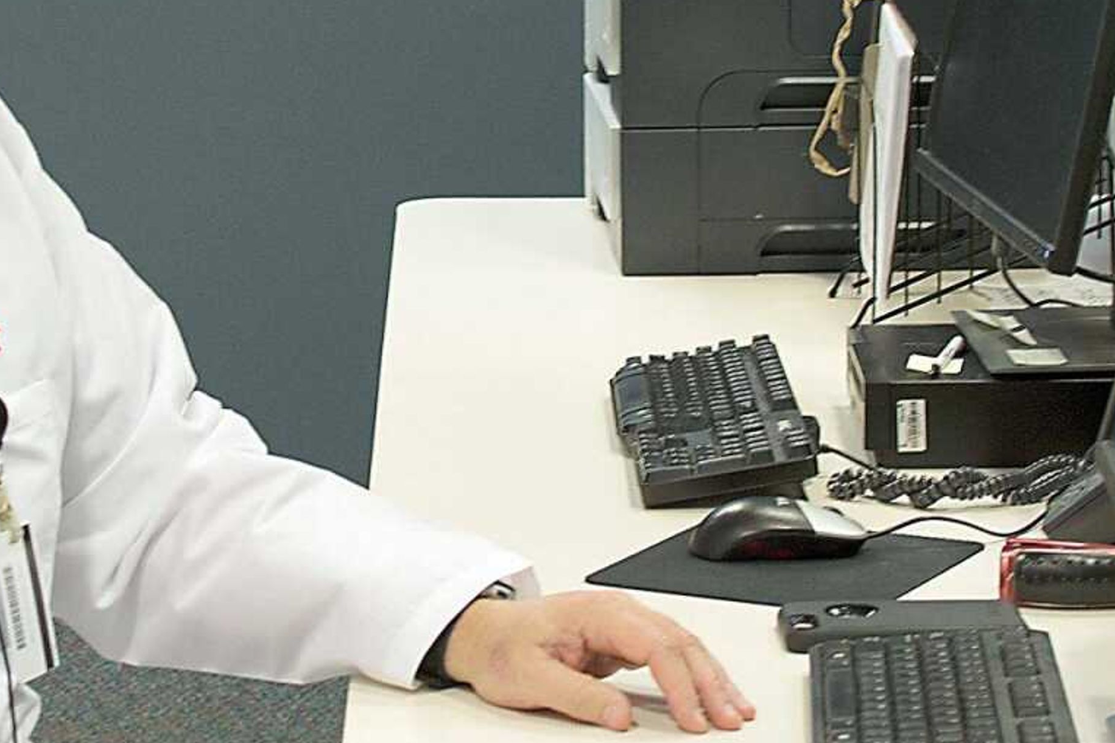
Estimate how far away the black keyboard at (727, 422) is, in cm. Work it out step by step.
Edge pixels: (625, 454), (816, 422)
Actual size ≈ 15.6 cm
Apparent size = √((816 − 625)² + (454 − 422)²) = 194 px
Focal length ≈ 2670 px
Distance = focal length × actual size ÷ apparent size = 2670 × 15.6 ÷ 194 = 214.7 cm
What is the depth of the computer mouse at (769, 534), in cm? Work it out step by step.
Edge pixels: (690, 534), (871, 534)
Actual size ≈ 12.9 cm
Apparent size = 871 − 690 = 181 px
Distance = focal length × actual size ÷ apparent size = 2670 × 12.9 ÷ 181 = 190.3 cm
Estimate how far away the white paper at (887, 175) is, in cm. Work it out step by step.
Edge pixels: (895, 5), (870, 306)
Actual size ≈ 25.4 cm
Apparent size = √((895 − 870)² + (306 − 5)²) = 302 px
Distance = focal length × actual size ÷ apparent size = 2670 × 25.4 ÷ 302 = 224.6 cm
